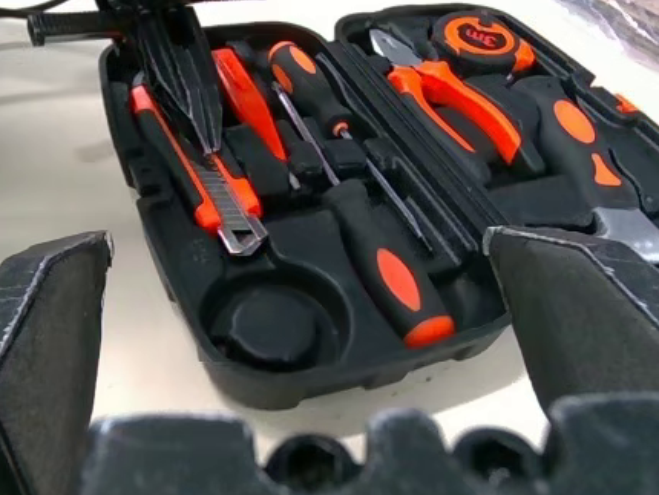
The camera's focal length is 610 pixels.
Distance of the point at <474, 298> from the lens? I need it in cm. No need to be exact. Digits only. 26
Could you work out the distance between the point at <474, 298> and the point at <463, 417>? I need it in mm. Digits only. 50
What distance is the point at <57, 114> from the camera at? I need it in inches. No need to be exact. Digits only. 13
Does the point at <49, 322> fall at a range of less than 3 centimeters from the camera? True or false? False.
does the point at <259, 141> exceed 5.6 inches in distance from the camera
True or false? True.
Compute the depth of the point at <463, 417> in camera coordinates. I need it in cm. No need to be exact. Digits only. 24
